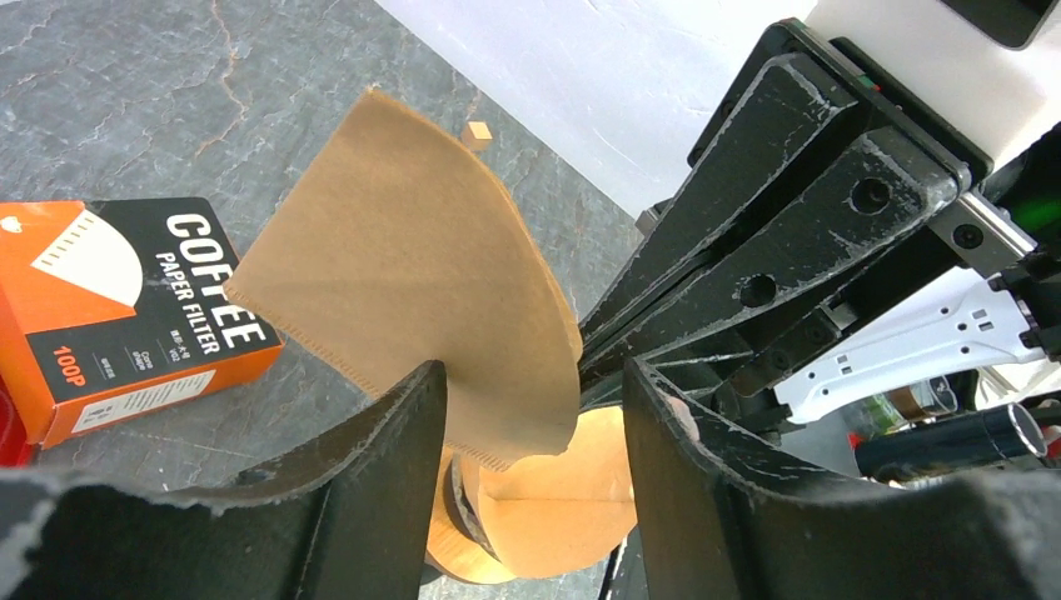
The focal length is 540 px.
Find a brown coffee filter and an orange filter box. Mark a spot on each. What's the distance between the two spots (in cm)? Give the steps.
Brown coffee filter: at (392, 269), depth ~ 13.4 cm
Orange filter box: at (126, 338), depth ~ 31.9 cm
Gap across the image ~ 21.2 cm
Depth gap = 31.9 - 13.4 = 18.5 cm
Distance = sqrt(gap across the image**2 + depth gap**2) = sqrt(21.2**2 + 18.5**2) = 28.1 cm
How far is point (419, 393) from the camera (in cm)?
11.4
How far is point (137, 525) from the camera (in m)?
0.038
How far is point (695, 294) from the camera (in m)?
0.143
